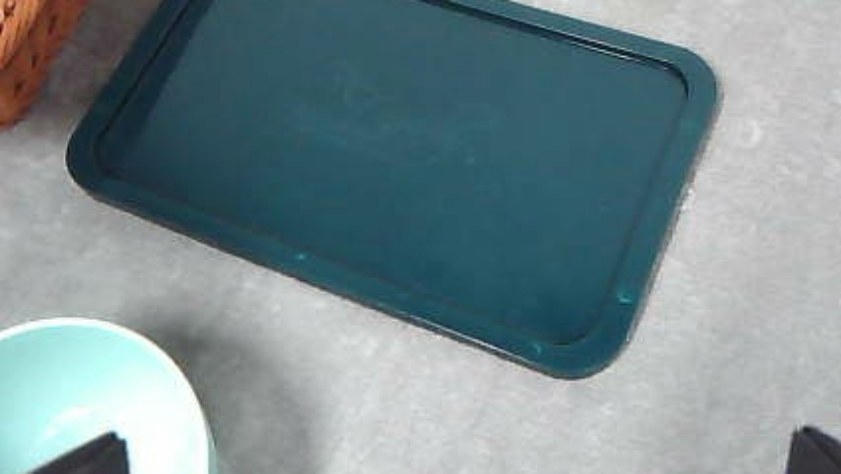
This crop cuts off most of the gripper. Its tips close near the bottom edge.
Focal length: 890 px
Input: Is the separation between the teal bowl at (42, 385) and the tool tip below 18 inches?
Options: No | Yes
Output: Yes
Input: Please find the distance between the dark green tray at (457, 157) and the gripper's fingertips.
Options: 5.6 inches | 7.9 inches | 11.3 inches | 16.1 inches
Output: 11.3 inches
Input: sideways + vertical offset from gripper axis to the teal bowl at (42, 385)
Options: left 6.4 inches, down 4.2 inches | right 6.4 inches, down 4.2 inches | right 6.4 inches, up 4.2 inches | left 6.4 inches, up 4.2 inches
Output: left 6.4 inches, down 4.2 inches
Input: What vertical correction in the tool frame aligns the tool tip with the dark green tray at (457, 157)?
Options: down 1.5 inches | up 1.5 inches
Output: down 1.5 inches
